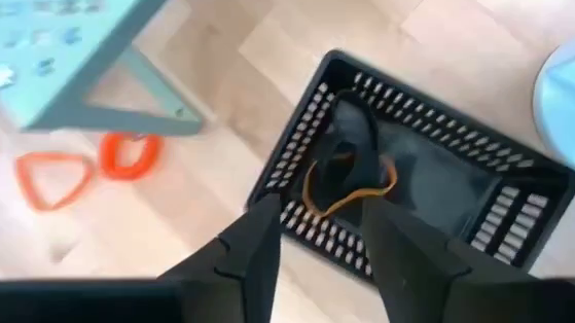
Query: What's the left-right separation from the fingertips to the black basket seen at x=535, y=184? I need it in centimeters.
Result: 13.4 cm to the right
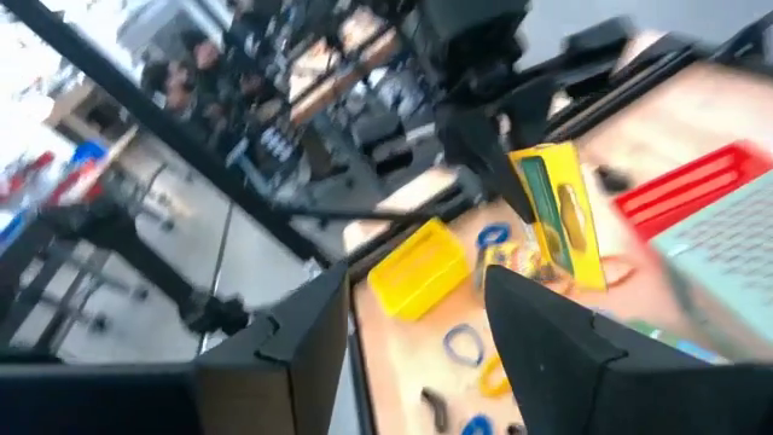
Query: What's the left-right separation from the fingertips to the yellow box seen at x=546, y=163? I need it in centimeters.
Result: 7.3 cm to the right
